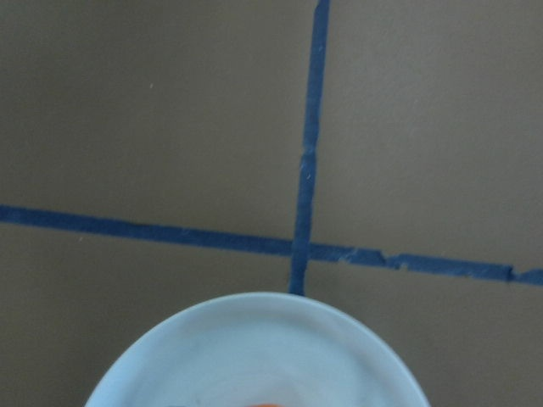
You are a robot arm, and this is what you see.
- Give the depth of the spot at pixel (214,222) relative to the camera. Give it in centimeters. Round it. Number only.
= 23
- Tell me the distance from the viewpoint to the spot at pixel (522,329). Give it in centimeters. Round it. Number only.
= 22
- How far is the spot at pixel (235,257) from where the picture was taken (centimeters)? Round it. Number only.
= 23
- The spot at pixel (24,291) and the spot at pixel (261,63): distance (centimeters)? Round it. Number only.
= 20
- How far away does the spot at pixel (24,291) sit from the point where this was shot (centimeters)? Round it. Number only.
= 22
